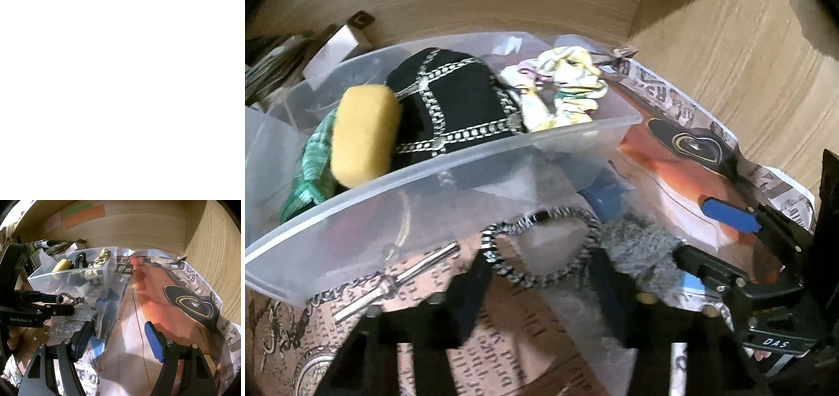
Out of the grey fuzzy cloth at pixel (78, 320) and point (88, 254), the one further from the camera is point (88, 254).
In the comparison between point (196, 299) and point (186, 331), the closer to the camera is point (186, 331).
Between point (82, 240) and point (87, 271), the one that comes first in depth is point (87, 271).
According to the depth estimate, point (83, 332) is 9cm from the camera.
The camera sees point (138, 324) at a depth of 14cm.
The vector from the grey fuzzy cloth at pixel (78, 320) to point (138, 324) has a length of 9cm.
